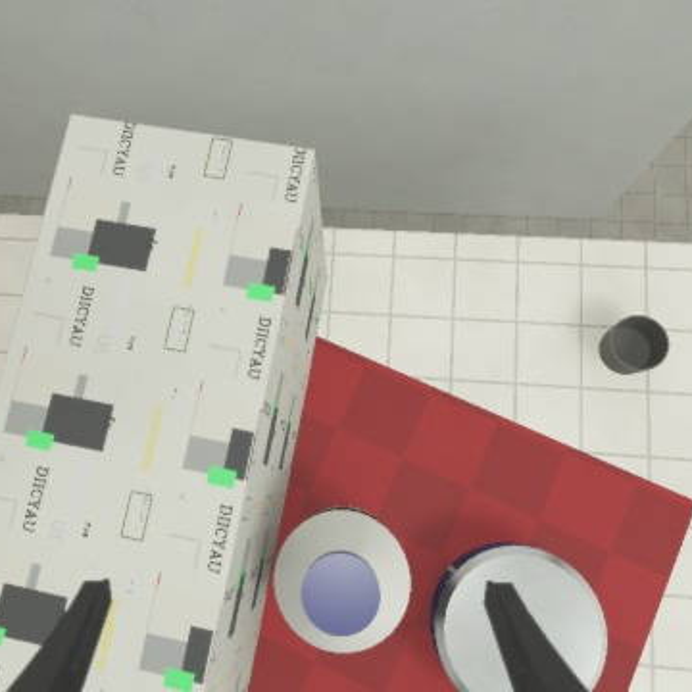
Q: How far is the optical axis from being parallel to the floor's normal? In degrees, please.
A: 11
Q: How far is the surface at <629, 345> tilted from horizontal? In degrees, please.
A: 0
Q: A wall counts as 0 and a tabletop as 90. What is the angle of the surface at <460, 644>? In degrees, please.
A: 90
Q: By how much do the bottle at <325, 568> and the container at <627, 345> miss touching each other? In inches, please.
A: 6
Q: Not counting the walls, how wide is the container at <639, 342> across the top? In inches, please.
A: 1
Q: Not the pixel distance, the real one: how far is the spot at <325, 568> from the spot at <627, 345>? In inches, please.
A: 10
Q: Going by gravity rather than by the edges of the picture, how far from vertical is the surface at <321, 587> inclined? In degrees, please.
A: 90
